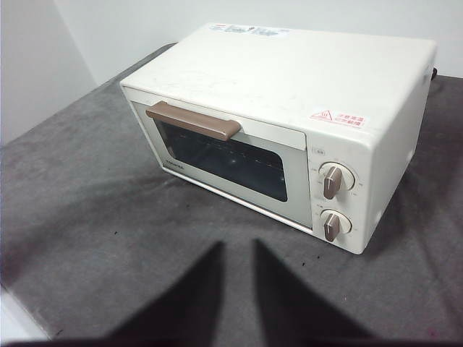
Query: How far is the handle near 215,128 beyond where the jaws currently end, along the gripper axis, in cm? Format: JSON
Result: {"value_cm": 25.1}
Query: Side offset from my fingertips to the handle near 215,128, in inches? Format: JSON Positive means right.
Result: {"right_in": -1.0}
